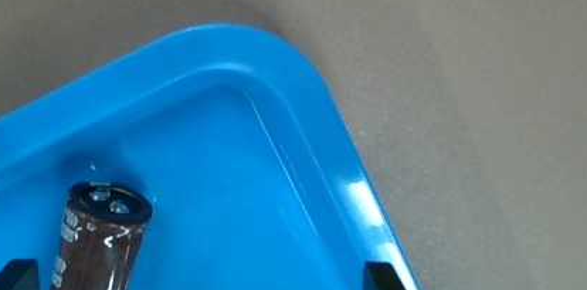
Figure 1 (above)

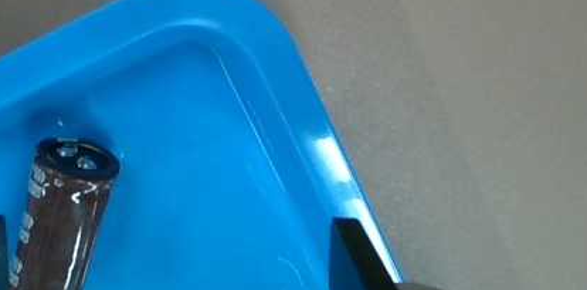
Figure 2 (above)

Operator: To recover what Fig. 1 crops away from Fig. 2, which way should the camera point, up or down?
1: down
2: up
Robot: 1
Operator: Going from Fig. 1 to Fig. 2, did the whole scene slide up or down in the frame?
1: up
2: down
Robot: 1
